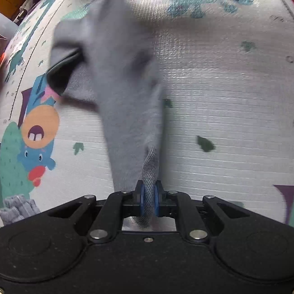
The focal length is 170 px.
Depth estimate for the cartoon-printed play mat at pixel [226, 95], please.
The cartoon-printed play mat at pixel [226, 95] sits about 7.3 inches away.
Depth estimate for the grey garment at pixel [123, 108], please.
The grey garment at pixel [123, 108] sits about 8.4 inches away.
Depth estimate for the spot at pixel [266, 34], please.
The spot at pixel [266, 34] sits about 6.6 inches away.
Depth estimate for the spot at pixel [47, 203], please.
The spot at pixel [47, 203] sits about 11.0 inches away.
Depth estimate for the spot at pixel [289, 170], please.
The spot at pixel [289, 170] sits about 5.7 inches away.
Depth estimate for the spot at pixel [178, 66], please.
The spot at pixel [178, 66] sits about 8.5 inches away.
